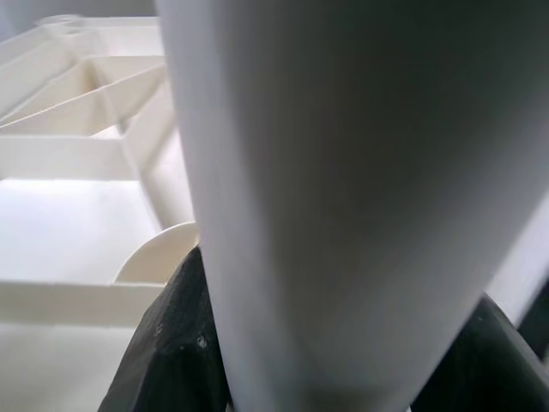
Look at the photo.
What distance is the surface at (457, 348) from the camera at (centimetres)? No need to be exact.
6 cm
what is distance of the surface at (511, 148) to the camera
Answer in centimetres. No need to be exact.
5 cm
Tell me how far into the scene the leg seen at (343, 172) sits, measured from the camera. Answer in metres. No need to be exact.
0.05 m
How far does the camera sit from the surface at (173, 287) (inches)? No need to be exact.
3 in
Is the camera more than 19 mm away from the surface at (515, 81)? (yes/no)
yes
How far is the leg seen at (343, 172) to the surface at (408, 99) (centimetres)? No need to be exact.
1 cm
